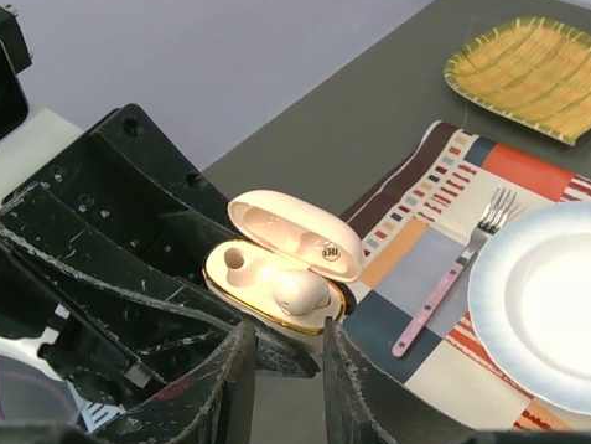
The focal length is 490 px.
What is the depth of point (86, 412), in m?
0.524
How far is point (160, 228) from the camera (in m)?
0.214
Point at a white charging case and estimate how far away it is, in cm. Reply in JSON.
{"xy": [293, 236], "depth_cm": 17.1}
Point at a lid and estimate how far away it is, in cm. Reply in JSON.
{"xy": [273, 218], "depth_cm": 17.0}
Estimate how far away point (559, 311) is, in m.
0.434
